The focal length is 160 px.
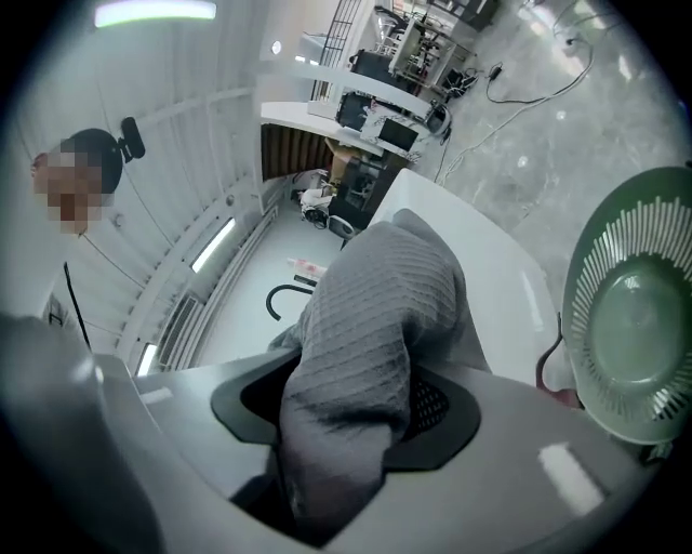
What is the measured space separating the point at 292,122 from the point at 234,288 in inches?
134.12

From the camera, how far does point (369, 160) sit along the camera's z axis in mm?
2517

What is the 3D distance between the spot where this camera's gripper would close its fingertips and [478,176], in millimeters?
1141

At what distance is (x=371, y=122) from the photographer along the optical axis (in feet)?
4.932

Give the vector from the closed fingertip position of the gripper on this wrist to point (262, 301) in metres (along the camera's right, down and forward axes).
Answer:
(-1.780, 0.599, 3.126)

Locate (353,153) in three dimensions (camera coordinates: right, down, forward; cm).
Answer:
(11.2, -190.7, 231.8)

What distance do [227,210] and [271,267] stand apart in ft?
5.248

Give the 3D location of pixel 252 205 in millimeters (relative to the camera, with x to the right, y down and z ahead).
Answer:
(-2107, -1479, 3248)

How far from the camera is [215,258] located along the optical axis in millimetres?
2713

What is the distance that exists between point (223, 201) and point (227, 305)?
2.051 metres

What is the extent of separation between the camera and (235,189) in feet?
8.534

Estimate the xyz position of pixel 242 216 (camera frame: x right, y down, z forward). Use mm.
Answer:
(-2203, -1147, 3061)

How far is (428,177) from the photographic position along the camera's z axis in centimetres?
134.5

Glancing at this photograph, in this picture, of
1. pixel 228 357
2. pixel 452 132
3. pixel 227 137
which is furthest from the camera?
pixel 228 357

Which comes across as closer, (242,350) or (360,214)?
(360,214)

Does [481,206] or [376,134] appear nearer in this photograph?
[481,206]

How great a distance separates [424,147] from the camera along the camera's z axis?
5.152 feet

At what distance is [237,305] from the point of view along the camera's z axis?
300.7cm

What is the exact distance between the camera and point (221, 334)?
2625mm

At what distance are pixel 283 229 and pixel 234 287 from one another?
6.654ft

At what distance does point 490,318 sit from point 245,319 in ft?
12.028

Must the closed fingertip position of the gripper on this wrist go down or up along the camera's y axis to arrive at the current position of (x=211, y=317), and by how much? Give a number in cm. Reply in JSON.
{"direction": "down", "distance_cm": 84.7}

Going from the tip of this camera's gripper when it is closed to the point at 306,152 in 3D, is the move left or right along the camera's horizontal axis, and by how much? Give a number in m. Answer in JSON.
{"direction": "left", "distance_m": 0.960}

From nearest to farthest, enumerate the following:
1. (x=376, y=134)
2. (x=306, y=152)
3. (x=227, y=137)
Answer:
(x=376, y=134) < (x=227, y=137) < (x=306, y=152)

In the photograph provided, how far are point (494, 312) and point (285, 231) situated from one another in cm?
471.1

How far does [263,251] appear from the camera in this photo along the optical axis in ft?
12.540
